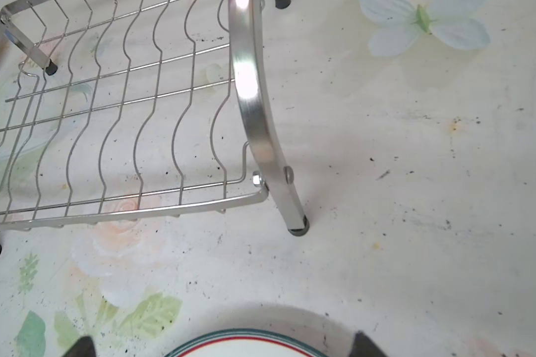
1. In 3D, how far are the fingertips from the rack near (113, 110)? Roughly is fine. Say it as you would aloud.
Three hundred nineteen millimetres
